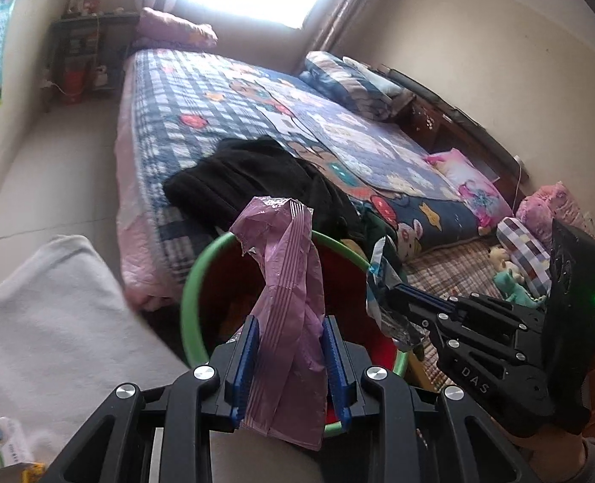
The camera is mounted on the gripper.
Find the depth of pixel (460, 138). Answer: Close to 164.7 centimeters.
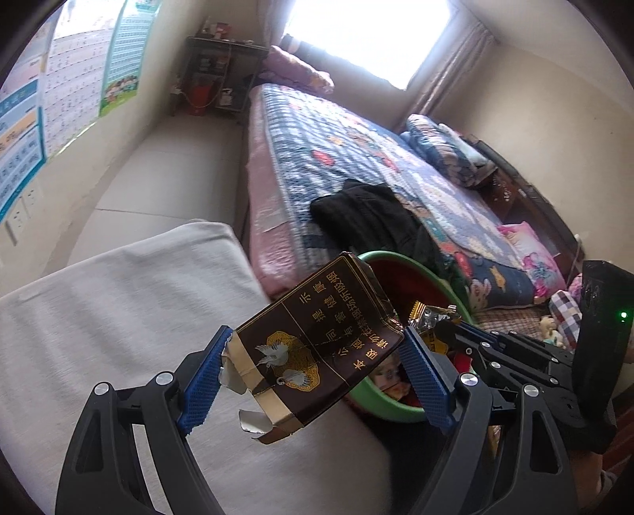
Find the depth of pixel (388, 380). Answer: Close to 35.0 centimeters.
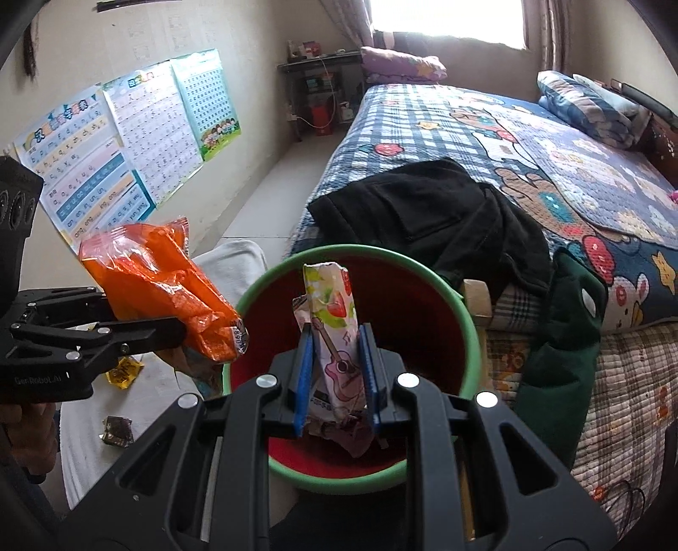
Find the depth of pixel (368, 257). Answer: Close to 28.2 centimeters.
